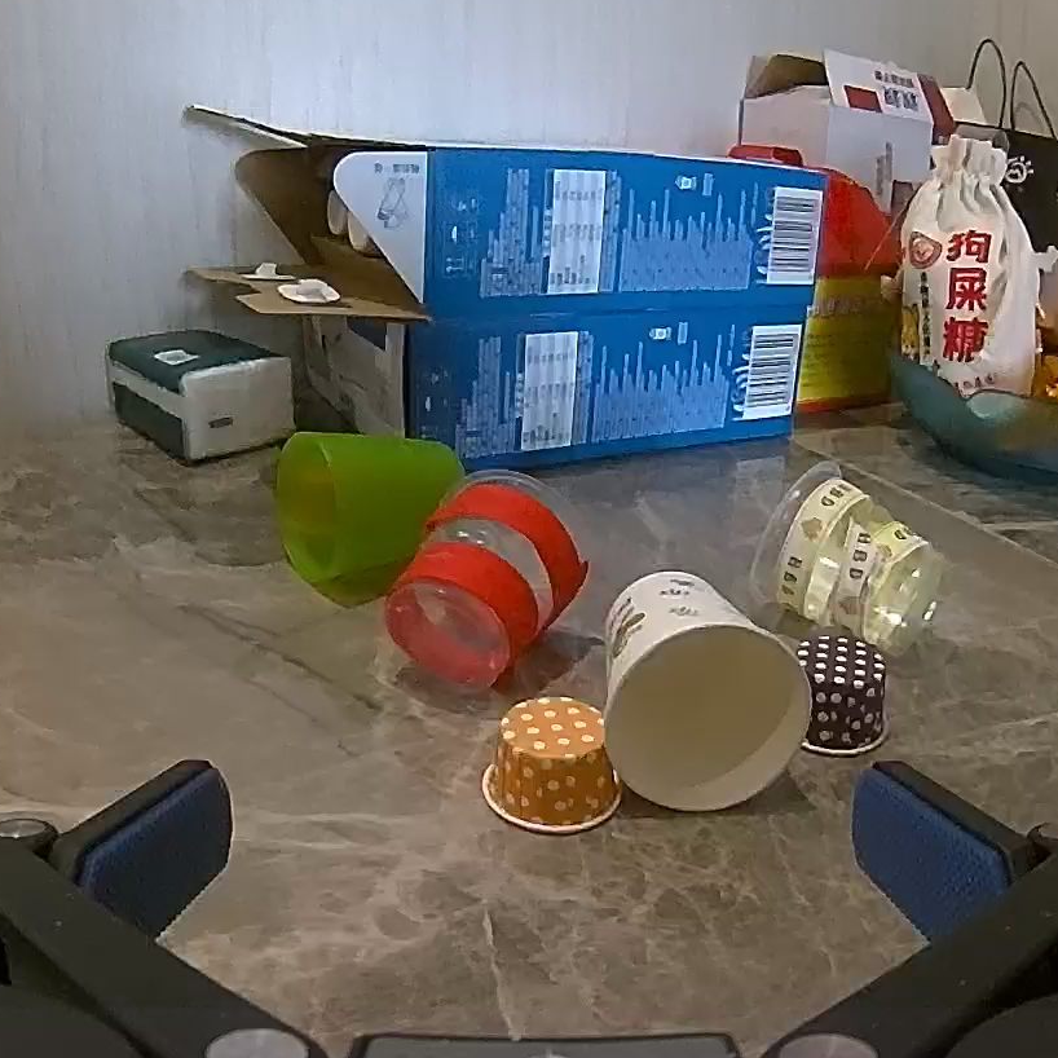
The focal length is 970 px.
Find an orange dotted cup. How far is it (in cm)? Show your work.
Location: (554, 762)
Opposite edges: (551, 696), (551, 834)
Apparent span = 834 - 696 = 138 px
Actual span: about 4.8 cm
Depth = focal length * actual span / apparent span = 970 * 4.8 / 138 = 33.7 cm
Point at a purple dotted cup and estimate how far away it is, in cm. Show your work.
Location: (842, 693)
Opposite edges: (842, 635), (842, 758)
Apparent span = 758 - 635 = 123 px
Actual span: about 4.9 cm
Depth = focal length * actual span / apparent span = 970 * 4.9 / 123 = 38.6 cm
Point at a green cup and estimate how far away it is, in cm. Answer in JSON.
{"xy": [353, 512], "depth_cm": 44.5}
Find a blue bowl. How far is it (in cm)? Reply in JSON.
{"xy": [1023, 428], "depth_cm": 59.5}
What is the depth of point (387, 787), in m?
0.335
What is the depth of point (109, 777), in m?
0.325
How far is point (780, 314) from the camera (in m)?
0.670
